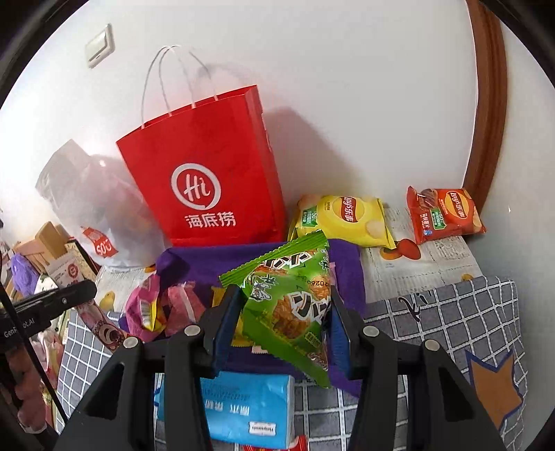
Distance of the blue tissue pack near 243,409 from the lens (centimetres)?
15.9 centimetres

depth from camera for point 259,397
Report lengths in centimetres.
16.8 centimetres

What's the distance to the green snack bag near 291,302 from the camera position (centimetres)?
9.9 centimetres

what is distance of point 144,265 to the camera
Report lengths in centimetres.
40.2 centimetres

In this picture, how far from the camera is point 346,247 (centimetres)?
32.9 centimetres

Calculate the distance from the green snack bag near 291,302 to point 259,397. Report lengths in centimetres.
15.0 centimetres

